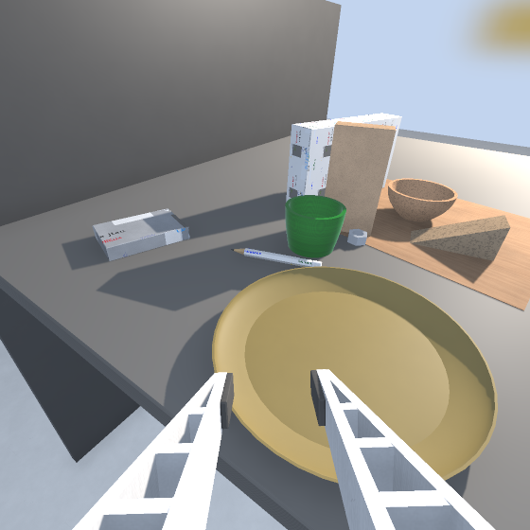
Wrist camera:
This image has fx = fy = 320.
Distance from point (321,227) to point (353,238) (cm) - 8.4 cm
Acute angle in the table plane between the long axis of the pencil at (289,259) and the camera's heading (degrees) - 75°
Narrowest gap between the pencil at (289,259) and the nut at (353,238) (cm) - 8.1 cm
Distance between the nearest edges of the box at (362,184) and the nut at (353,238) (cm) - 0.8 cm
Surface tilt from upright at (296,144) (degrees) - 0°
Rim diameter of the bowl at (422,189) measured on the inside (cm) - 9.8 cm
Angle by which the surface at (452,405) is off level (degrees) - 20°
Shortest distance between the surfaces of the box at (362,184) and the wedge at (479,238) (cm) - 5.7 cm
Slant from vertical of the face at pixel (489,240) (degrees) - 0°
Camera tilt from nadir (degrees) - 56°
